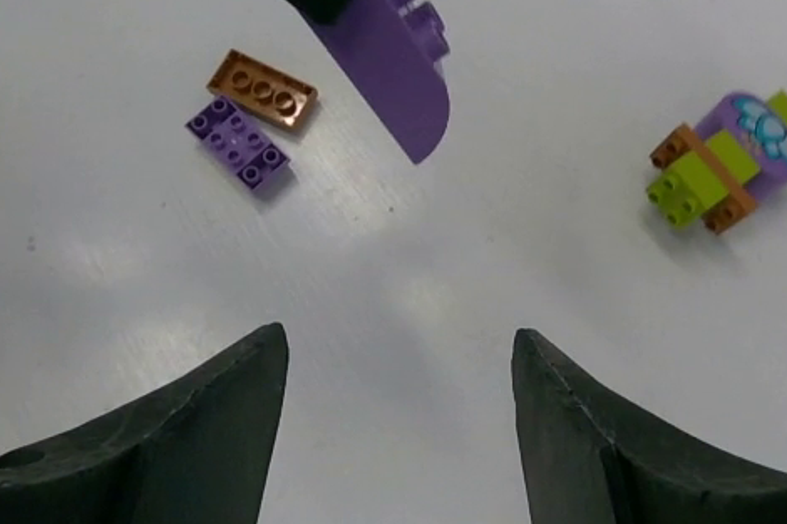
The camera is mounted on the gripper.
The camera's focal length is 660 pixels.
**Question:** To centre the purple brick located at 226,129 in a zoomed-in view, which direction should the view window pan, right or left?
**Answer:** left

**Question:** If a hand at the photo's centre retreats from the purple brick located at 226,129, does it go left or right?
**Answer:** right

